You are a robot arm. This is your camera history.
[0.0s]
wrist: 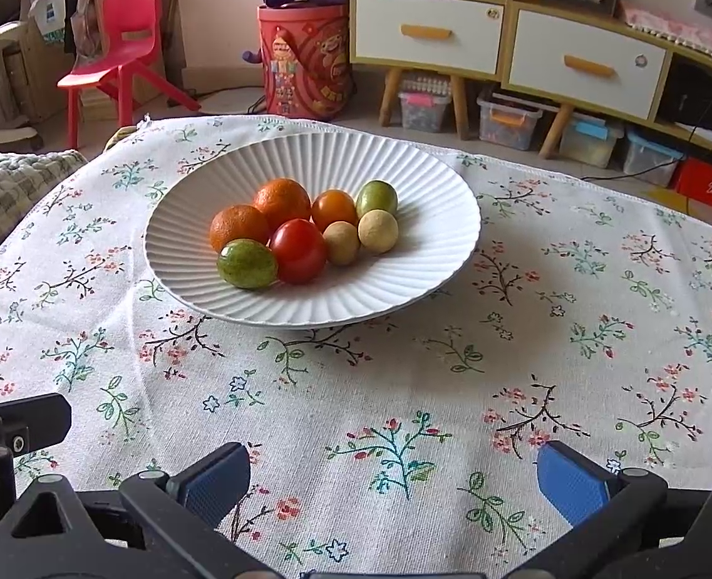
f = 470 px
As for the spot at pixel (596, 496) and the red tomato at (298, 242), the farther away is the red tomato at (298, 242).
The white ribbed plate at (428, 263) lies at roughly 256 millimeters from the camera.
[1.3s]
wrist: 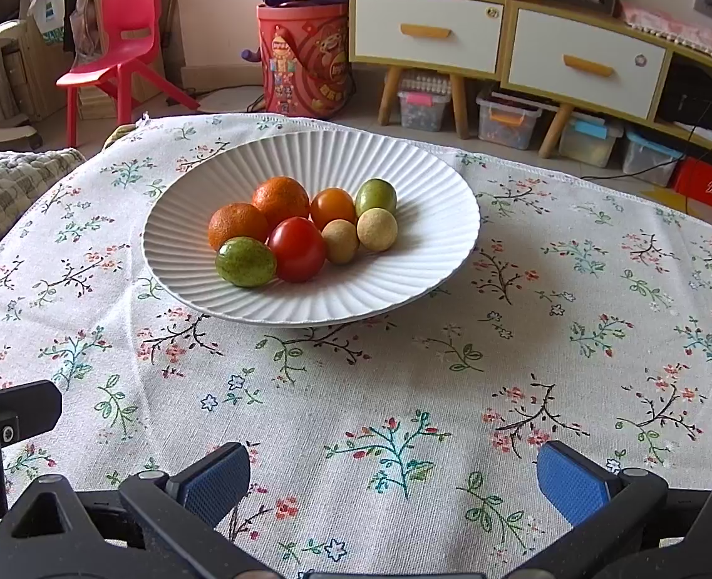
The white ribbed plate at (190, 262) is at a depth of 262 millimeters.
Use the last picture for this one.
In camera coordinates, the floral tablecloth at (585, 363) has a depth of 240 millimeters.
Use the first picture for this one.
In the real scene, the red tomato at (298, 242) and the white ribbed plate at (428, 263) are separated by 73 millimeters, point to point.
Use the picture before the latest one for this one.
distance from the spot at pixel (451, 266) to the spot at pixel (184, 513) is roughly 195 millimeters
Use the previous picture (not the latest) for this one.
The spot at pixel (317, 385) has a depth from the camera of 229 millimeters.
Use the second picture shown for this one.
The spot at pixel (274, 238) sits 261 millimeters from the camera.
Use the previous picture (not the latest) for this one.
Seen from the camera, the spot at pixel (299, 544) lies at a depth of 172 millimeters.
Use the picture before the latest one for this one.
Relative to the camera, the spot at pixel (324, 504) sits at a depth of 185 millimeters.
